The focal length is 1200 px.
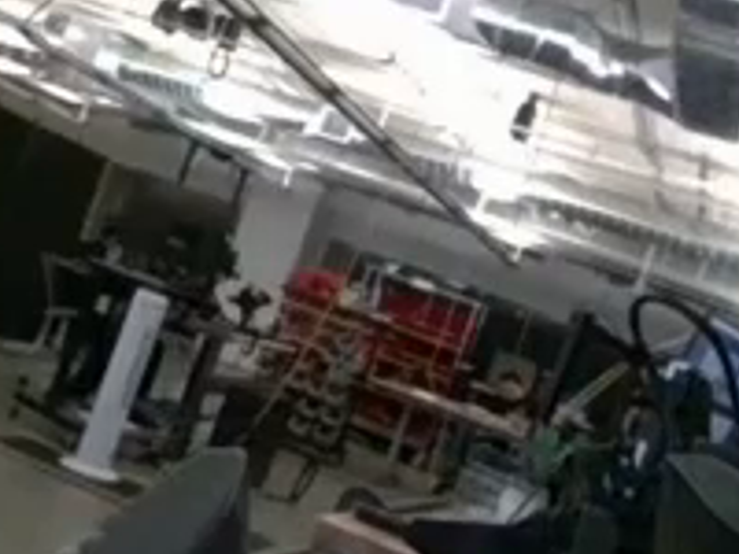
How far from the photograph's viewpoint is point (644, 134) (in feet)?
15.712

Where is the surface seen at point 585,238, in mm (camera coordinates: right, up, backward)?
(860, 151, -4795)

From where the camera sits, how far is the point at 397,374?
4.541 metres

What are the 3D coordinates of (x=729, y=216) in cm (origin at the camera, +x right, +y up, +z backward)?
(143.1, 23.9, -477.2)

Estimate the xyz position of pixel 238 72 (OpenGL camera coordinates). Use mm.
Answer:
(-538, 832, -4906)

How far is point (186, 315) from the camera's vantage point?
4681mm

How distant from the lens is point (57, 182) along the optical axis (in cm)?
497.4

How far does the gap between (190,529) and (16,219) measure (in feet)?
16.413

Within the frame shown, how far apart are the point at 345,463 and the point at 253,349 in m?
0.575

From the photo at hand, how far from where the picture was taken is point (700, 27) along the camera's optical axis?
149.67 inches

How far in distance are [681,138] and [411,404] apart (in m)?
1.533

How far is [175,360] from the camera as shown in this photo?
15.192ft

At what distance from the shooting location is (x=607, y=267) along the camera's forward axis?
4736mm

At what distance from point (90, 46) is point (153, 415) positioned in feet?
5.077

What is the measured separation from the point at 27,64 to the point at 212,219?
995mm

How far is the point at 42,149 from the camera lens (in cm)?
494.8

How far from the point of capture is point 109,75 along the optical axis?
4.922 metres

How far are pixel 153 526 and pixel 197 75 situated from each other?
16.212 feet
